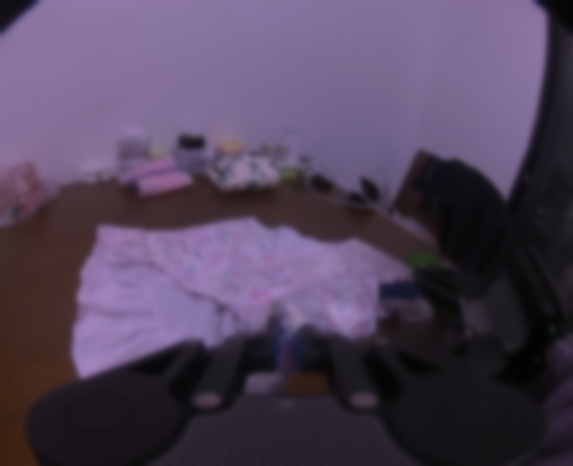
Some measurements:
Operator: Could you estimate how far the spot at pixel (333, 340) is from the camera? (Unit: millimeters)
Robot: 98
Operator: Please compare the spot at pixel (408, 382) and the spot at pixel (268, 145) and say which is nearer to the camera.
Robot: spot at pixel (408, 382)
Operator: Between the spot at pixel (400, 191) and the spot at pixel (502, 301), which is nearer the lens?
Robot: spot at pixel (502, 301)
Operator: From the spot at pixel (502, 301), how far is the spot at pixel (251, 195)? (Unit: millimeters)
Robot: 521
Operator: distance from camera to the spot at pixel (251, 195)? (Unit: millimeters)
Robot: 584
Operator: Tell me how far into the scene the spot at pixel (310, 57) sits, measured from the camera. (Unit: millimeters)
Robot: 657
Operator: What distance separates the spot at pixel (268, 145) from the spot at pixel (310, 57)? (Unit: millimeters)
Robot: 344
